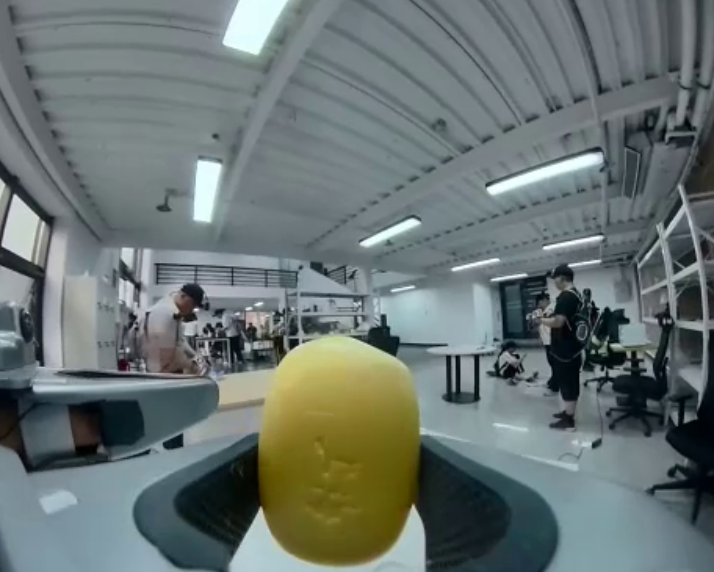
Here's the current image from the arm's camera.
Any idea how far point (x=346, y=141) is from point (x=545, y=206)?
[A] 4.14 metres [B] 2.86 metres [C] 1.98 metres
B
Camera-to-point (x=271, y=166) range?
[A] 1.19 metres [B] 3.87 metres [C] 0.66 metres [D] 2.15 metres
D
Could you estimate how far point (x=545, y=206) is from the camera?
[A] 2.83 metres [B] 0.70 metres [C] 1.41 metres
A
